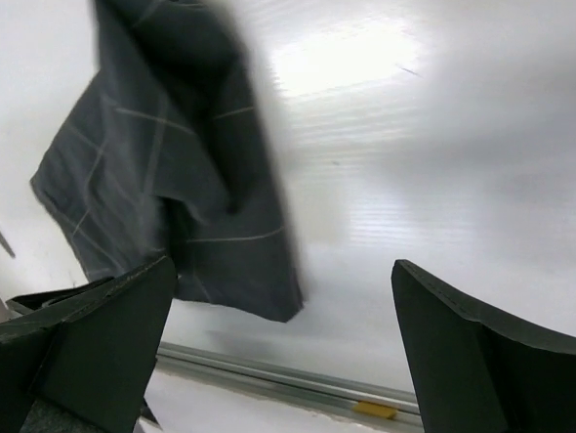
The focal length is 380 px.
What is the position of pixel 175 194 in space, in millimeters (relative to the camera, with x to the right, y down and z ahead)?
(-72, -14, 246)

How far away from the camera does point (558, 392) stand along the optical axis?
5.4 cm

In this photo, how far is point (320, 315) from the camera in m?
0.32

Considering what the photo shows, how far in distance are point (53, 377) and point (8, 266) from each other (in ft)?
2.09

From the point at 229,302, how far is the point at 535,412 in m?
0.30

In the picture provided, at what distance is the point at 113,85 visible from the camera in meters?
0.22

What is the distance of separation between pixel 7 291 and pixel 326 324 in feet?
1.93

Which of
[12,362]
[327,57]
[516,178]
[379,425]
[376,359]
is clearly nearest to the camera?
[12,362]

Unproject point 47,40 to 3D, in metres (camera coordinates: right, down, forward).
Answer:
(-0.212, -0.155, 0.340)

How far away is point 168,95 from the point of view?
229mm

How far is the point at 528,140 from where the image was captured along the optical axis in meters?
0.20

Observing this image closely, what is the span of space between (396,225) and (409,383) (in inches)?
5.53

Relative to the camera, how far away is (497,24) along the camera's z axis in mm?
182

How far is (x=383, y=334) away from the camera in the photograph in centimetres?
29.3

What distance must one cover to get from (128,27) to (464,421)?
245mm

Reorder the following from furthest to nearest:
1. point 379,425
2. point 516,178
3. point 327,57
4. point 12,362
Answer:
1. point 379,425
2. point 327,57
3. point 516,178
4. point 12,362

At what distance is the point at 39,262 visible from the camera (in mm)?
532

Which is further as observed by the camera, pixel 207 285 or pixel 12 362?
pixel 207 285

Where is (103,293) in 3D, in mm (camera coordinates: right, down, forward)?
(-50, 21, 104)

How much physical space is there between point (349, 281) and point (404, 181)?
0.301 ft

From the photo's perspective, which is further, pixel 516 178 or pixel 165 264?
pixel 516 178

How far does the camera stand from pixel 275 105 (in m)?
0.26

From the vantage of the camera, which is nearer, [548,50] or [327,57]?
[548,50]
